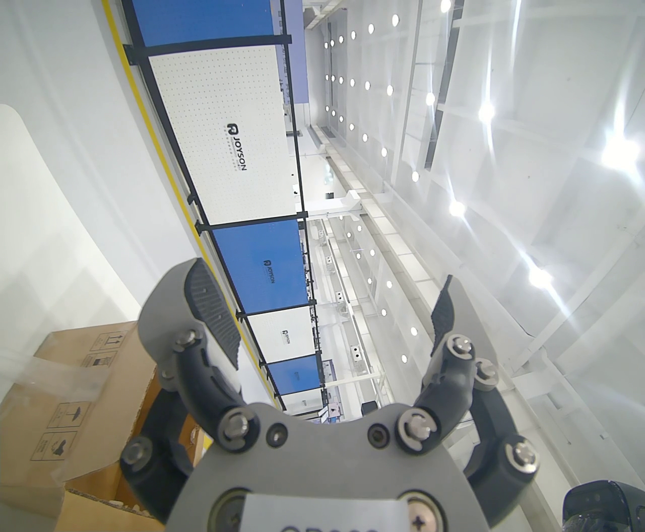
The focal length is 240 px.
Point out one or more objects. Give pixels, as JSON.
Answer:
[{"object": "ceiling lights", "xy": [486, 112]}]

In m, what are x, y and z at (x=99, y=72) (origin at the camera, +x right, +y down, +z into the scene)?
(-1.401, -1.189, 1.325)

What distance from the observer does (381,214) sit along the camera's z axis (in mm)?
5059

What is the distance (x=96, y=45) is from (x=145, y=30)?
474 mm

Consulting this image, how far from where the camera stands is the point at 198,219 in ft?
8.696

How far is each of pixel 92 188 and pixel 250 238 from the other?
5.395 feet

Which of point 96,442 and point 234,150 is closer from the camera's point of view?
point 96,442

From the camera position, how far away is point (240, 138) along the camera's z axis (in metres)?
2.175

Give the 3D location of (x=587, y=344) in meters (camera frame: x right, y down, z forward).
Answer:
(2.667, 0.806, 2.239)

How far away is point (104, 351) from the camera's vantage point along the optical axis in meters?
0.322

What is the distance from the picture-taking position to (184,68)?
1.776 metres

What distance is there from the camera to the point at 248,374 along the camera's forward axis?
371.1 cm

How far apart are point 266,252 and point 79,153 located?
1965mm

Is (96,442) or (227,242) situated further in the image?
(227,242)

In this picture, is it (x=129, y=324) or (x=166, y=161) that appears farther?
(x=166, y=161)

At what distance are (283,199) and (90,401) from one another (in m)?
2.526

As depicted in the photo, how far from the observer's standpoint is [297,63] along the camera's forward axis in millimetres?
4317

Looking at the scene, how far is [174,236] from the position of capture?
209.4 centimetres
